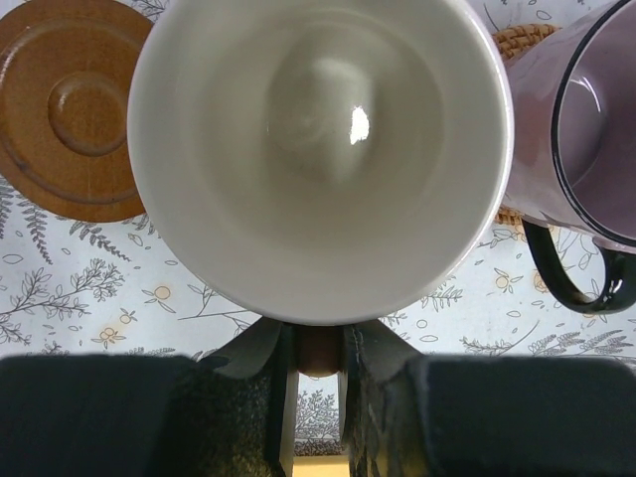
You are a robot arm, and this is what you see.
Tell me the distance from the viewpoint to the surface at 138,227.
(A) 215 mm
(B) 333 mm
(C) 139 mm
(A) 215 mm
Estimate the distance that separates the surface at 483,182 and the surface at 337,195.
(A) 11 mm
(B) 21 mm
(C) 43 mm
(C) 43 mm
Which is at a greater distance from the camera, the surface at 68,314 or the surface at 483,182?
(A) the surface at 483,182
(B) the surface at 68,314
(B) the surface at 68,314
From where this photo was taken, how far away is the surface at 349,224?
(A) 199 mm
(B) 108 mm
(B) 108 mm
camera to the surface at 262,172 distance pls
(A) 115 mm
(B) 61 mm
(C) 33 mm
(A) 115 mm
